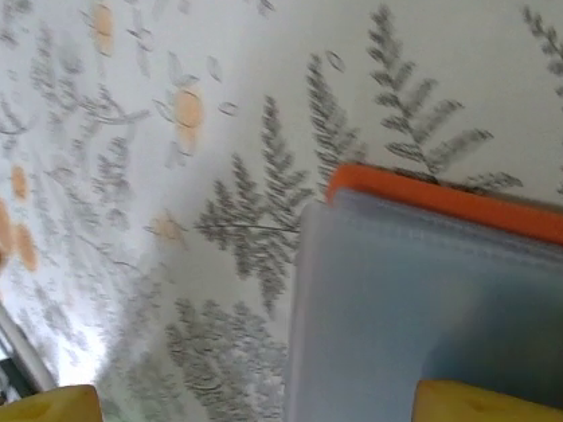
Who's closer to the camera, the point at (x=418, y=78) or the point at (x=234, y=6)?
The point at (x=418, y=78).
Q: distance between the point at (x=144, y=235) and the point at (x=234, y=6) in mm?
94 mm.
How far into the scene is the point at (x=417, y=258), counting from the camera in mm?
106 mm.
